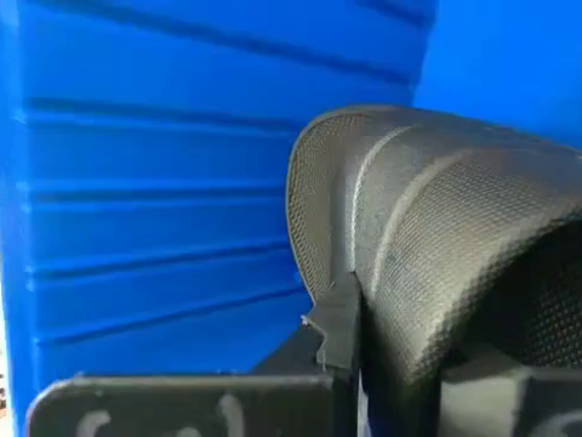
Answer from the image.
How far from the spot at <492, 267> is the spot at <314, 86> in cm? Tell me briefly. About 14 cm, straight-line.
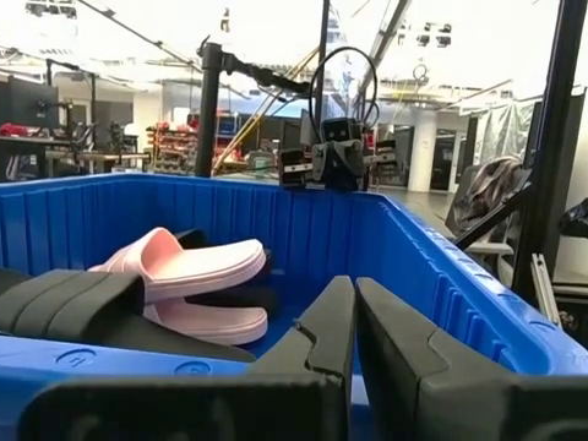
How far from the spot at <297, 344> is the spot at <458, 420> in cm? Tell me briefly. About 3 cm, straight-line.
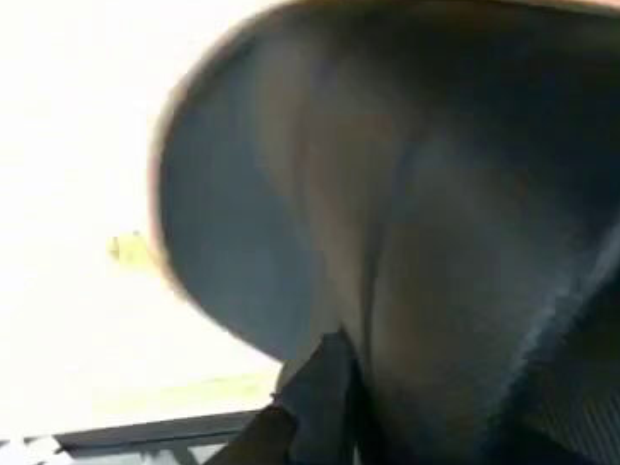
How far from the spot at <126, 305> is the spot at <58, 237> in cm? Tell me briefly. About 4 cm, straight-line.
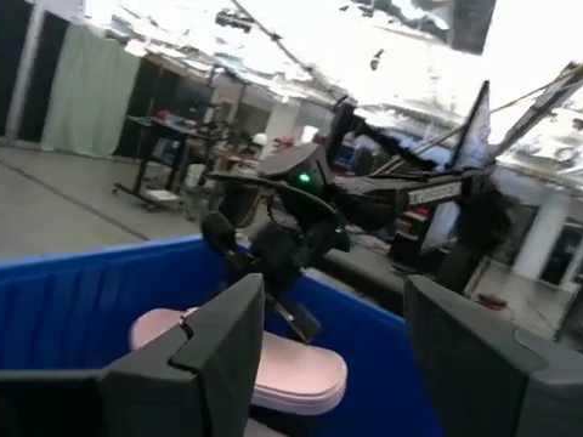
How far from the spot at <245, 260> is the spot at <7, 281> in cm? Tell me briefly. About 22 cm, straight-line.
